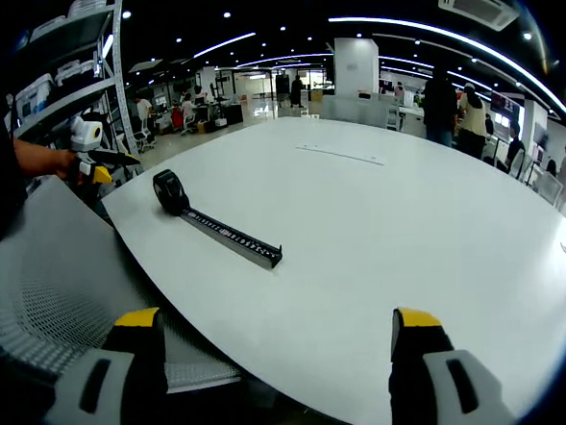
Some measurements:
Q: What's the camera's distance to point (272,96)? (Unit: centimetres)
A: 500.8 cm
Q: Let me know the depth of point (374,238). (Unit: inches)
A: 11.7 in
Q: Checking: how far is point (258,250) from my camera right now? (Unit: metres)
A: 0.275 m
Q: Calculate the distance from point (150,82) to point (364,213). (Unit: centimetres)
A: 740.7 cm
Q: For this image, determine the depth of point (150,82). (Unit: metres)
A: 4.520 m
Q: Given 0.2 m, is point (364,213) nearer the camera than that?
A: No
